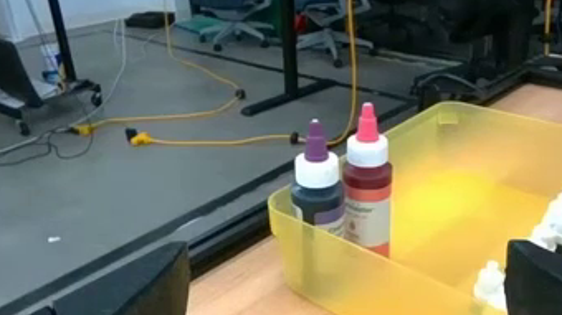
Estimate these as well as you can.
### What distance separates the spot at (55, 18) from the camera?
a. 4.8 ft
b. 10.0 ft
b

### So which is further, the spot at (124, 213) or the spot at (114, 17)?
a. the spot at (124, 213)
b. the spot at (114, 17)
b

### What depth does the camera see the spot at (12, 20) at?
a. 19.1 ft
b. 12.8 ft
b

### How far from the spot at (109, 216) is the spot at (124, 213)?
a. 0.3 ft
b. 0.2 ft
b

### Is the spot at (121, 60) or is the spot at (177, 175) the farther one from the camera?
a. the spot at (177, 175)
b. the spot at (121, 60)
b

